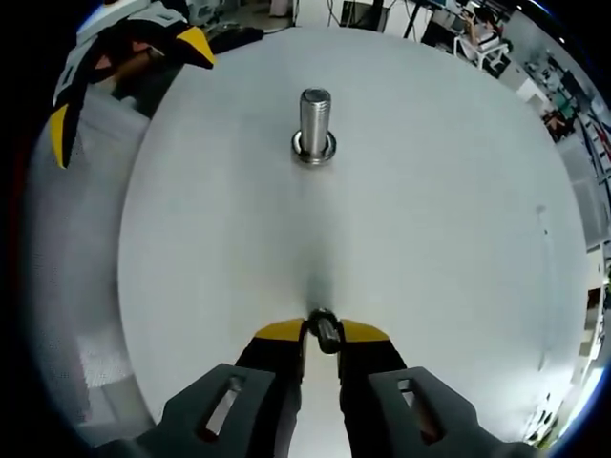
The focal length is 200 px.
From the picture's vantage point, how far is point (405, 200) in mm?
158

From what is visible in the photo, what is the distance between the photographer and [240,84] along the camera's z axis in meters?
0.193

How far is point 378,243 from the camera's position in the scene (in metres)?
0.148

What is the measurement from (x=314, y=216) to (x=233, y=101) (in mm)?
170

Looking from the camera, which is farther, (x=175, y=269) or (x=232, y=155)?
(x=232, y=155)

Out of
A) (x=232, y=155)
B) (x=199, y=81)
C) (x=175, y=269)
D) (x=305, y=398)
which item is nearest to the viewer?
(x=305, y=398)

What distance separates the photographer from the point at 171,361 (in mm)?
118

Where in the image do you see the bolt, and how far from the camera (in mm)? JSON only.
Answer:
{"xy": [314, 121], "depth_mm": 115}

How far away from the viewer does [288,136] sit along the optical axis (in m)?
0.170

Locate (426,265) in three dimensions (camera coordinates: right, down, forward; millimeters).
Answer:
(92, 27, 145)

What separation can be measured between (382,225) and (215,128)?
0.619 ft

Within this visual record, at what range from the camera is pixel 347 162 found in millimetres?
165

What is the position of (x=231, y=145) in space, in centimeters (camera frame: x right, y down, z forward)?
(-7.7, -8.3, 16.7)

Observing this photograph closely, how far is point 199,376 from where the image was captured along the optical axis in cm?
11.7

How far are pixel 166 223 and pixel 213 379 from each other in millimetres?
150

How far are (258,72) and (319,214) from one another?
0.218m

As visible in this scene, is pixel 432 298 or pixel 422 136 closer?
pixel 432 298

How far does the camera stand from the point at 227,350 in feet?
0.410

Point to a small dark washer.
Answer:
[326, 334]
